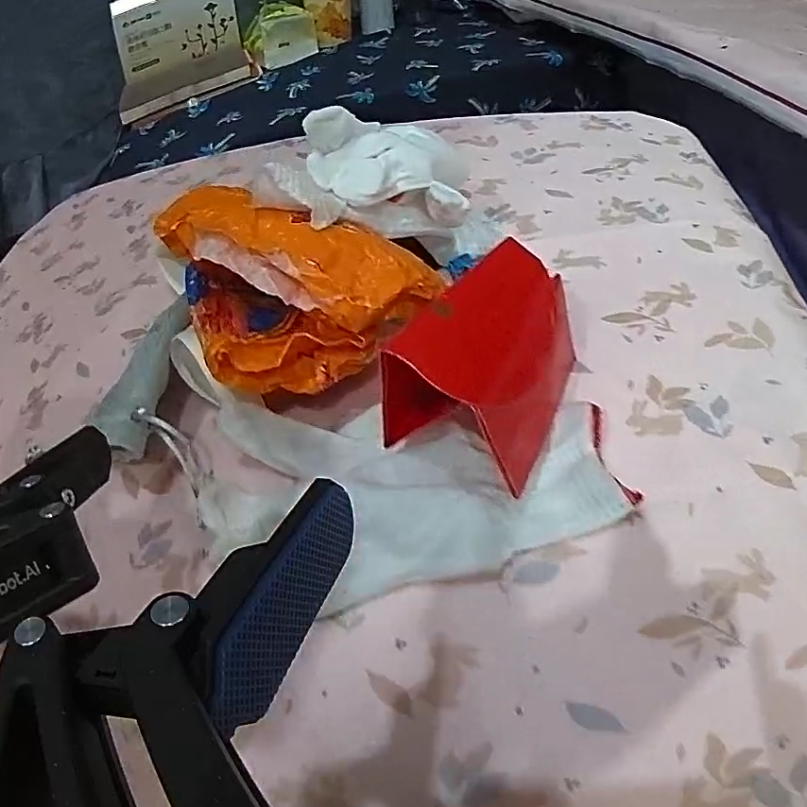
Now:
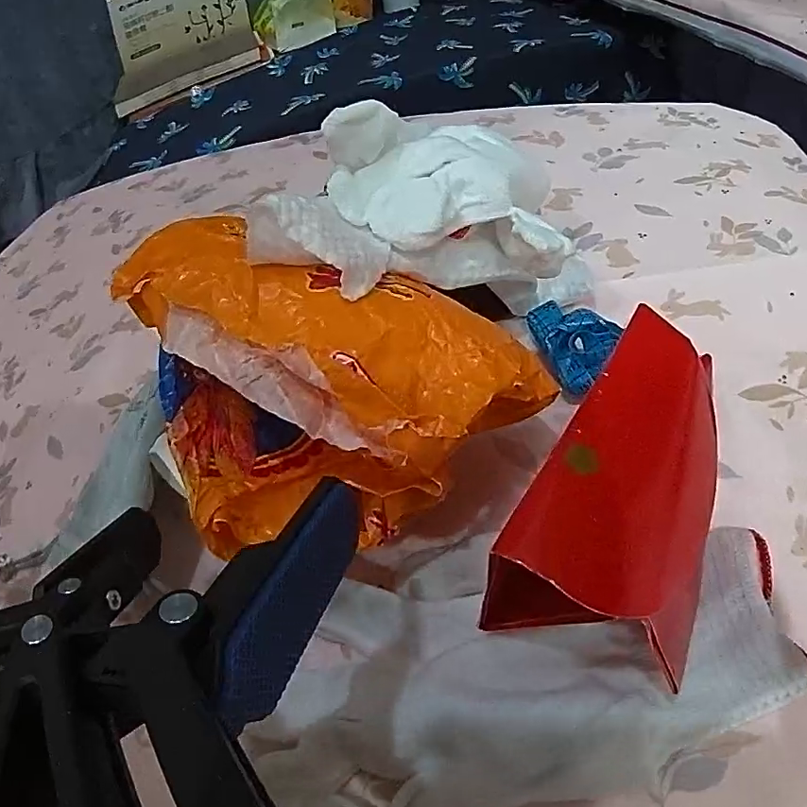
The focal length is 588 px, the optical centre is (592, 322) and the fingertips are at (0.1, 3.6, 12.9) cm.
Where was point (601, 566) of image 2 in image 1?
[451, 369]
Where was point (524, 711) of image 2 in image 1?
[412, 505]
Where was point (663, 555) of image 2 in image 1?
[498, 374]
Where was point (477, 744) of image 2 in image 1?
[377, 531]
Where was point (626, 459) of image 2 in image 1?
[478, 317]
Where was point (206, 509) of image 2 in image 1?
[213, 347]
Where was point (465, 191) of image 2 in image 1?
[399, 168]
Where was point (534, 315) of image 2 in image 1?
[452, 262]
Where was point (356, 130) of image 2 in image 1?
[325, 126]
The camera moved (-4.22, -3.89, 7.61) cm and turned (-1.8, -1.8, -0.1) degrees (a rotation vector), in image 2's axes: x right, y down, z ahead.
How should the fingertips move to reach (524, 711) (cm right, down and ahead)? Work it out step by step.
In image 1: (412, 505)
Lens distortion: too large to triangulate
Estimated depth ~ 11.9 cm
Right of the camera ~ -1.7 cm
Down from the camera ~ 9.4 cm
From the fingertips = (right, down, depth) - fingertips = (-1.7, 9.4, 11.9) - (0.1, 3.6, 12.9) = (-1.8, 5.8, -1.0) cm
Between the fingers? no
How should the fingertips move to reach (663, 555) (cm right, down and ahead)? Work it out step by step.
In image 1: (498, 374)
Lens distortion: small
Without the rotation = (498, 374) rotated by (1.8, 1.8, 0.1) degrees = (517, 355)
Shift in y = 355 - 555 = -200 px
Pixels from centre = 355 - 322 = 33 px
Depth = (focal length * move down - pixels from centre * move ahead) / shift = (588 * (-3.89) - 33 * 7.61) / (-200) = (-2287.32 - 251.13) / (-200) = -2538.45 / (-200) = 12.7 cm
Right of the camera ~ 1.6 cm
Down from the camera ~ 5.4 cm
From the fingertips = (right, down, depth) - fingertips = (1.6, 5.4, 12.7) - (0.1, 3.6, 12.9) = (1.5, 1.8, -0.2) cm
Between the fingers? maybe
